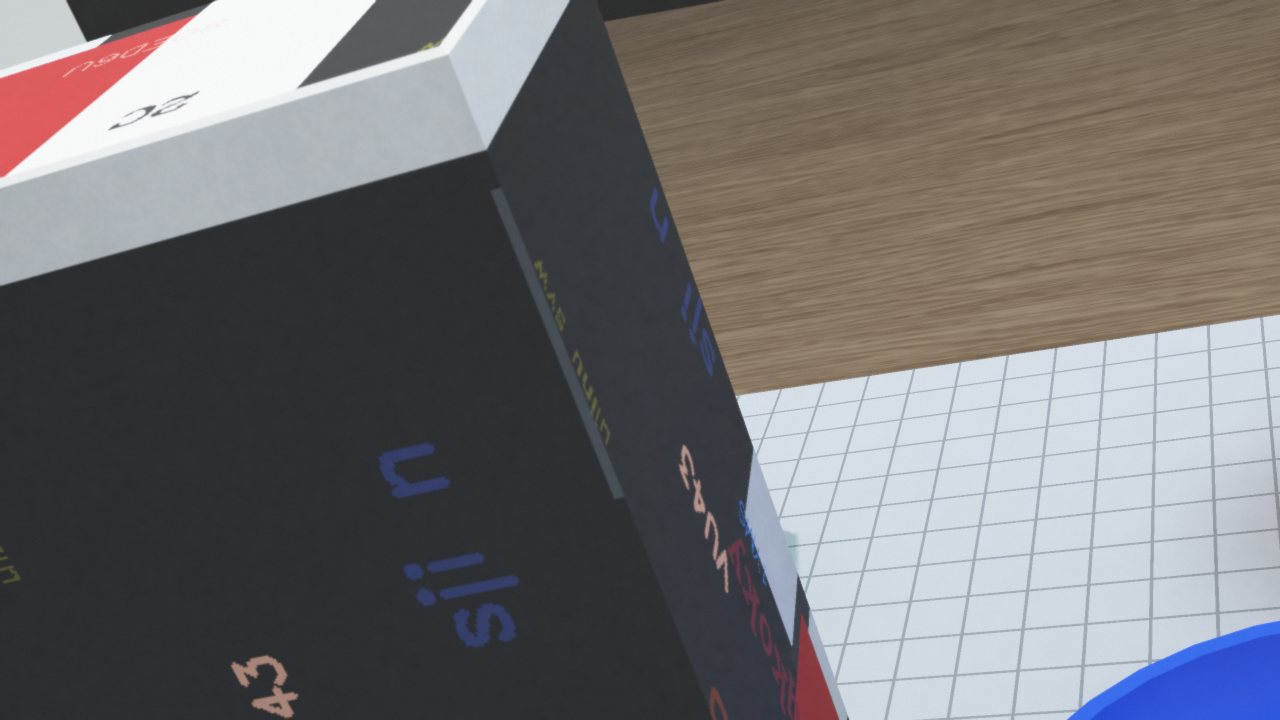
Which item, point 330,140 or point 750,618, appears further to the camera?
point 750,618

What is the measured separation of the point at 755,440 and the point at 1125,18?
2.818m

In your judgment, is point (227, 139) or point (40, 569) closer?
point (227, 139)

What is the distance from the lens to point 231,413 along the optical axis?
0.186m

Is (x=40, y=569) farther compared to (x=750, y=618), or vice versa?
(x=750, y=618)

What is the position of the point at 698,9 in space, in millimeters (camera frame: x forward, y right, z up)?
(4044, 144, 861)

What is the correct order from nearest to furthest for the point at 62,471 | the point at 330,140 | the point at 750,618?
the point at 330,140 → the point at 62,471 → the point at 750,618

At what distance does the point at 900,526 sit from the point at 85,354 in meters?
0.214

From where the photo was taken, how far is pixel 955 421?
0.388 m

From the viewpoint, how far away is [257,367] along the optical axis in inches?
7.18

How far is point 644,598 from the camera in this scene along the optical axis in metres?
0.191

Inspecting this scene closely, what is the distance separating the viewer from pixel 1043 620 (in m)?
0.316

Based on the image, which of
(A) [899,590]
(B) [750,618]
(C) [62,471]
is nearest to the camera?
(C) [62,471]

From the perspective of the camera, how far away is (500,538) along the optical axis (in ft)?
0.622

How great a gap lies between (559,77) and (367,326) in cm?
4.1

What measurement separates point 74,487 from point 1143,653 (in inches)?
7.62

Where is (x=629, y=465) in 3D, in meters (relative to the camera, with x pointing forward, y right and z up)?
(0.189, -0.001, -0.012)

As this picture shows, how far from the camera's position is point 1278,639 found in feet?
0.842

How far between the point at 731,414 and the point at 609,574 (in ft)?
0.199

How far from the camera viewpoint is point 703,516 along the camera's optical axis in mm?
216

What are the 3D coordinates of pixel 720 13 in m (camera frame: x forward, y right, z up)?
(3.947, 0.193, 0.831)

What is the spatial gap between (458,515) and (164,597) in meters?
0.040

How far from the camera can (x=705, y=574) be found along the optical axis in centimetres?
21.0
